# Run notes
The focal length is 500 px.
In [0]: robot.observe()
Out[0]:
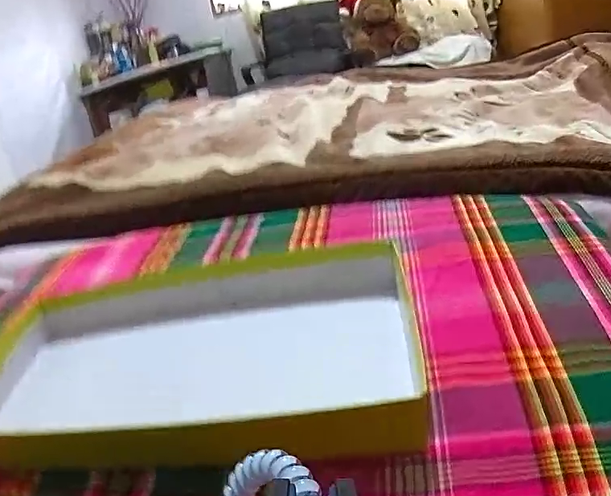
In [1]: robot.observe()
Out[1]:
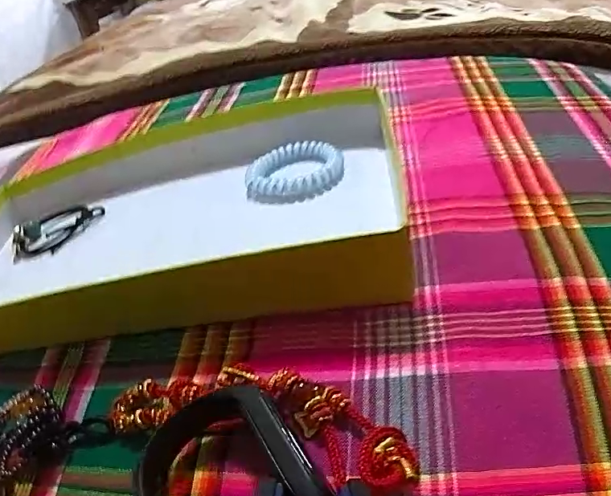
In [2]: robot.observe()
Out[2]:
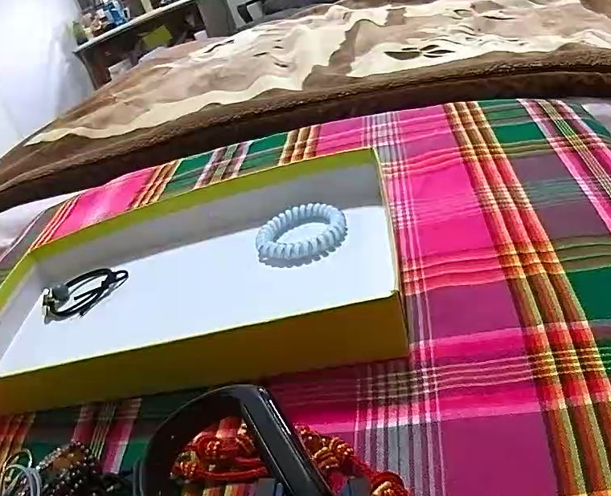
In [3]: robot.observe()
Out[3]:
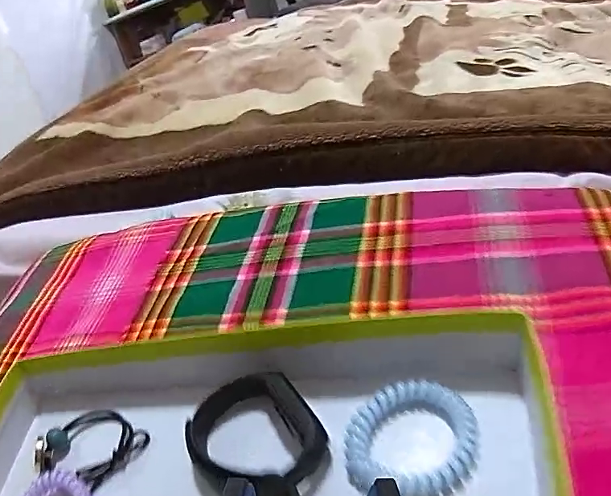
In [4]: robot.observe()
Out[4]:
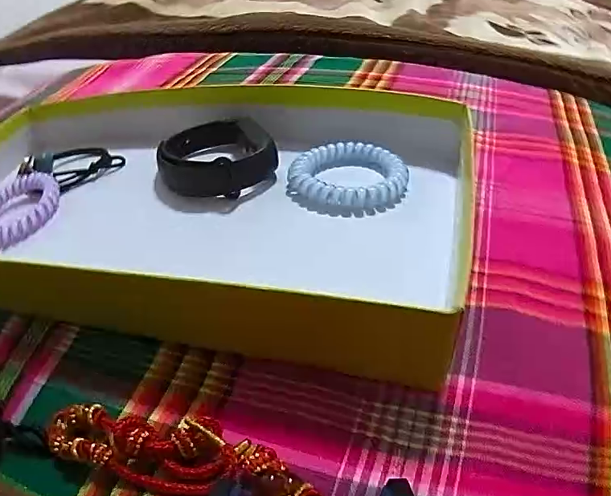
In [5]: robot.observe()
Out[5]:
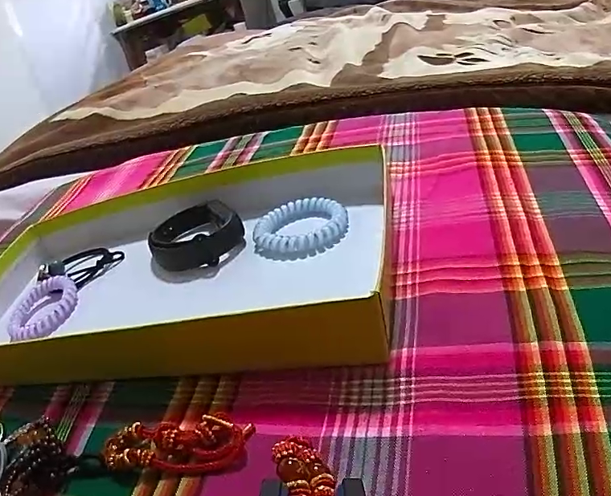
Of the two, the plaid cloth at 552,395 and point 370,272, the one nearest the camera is the plaid cloth at 552,395.
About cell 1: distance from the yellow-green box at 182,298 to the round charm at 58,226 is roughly 17.2 centimetres
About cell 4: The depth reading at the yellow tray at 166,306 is 14.5 centimetres.
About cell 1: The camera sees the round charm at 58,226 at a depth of 30.5 centimetres.
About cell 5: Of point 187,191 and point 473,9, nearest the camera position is point 187,191.
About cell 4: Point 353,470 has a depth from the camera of 12.2 centimetres.
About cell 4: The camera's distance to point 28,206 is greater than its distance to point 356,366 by 10.1 centimetres.
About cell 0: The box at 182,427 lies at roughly 19.7 centimetres from the camera.
